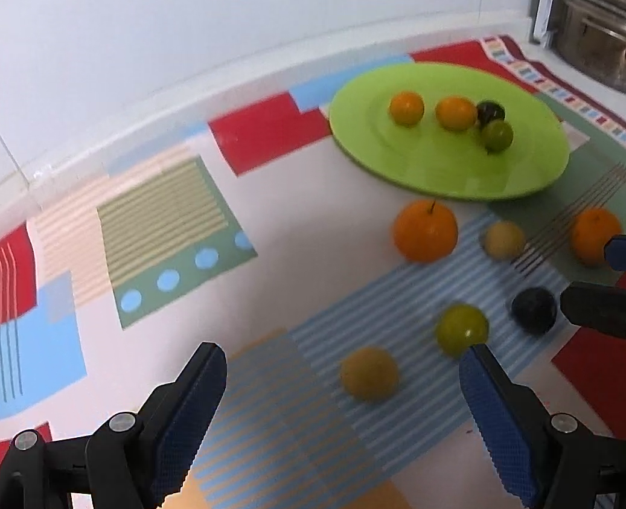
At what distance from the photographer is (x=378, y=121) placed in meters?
0.313

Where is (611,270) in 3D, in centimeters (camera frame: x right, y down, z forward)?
(21.1, 1.2, 20.2)

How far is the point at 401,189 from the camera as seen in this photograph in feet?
0.881

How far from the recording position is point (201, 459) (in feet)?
0.547

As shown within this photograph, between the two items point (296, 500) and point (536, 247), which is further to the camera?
point (536, 247)

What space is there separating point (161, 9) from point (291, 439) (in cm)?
32.8

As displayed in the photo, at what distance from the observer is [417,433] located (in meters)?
0.165

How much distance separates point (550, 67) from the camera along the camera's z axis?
402 millimetres

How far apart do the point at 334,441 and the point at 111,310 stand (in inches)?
6.74

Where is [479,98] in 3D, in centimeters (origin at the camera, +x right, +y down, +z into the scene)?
(16.7, -16.1, 32.8)

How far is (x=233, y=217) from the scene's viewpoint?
0.268m

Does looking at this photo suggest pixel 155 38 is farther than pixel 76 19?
Yes

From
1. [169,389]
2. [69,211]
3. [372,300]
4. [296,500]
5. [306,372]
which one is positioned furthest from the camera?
[69,211]

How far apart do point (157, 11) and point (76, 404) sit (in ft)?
0.993

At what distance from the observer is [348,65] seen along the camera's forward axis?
359 millimetres

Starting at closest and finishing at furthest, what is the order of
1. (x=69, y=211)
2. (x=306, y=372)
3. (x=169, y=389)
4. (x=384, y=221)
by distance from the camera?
(x=169, y=389), (x=306, y=372), (x=384, y=221), (x=69, y=211)

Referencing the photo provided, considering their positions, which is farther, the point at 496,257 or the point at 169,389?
the point at 496,257

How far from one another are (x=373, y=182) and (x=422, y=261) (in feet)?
0.287

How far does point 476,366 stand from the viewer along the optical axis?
0.095m

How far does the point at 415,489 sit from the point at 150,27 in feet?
1.221

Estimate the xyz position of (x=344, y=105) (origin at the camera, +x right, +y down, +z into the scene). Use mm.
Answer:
(27, -135, 316)

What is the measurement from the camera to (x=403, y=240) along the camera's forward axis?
0.213 m

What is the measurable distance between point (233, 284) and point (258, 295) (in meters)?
0.020
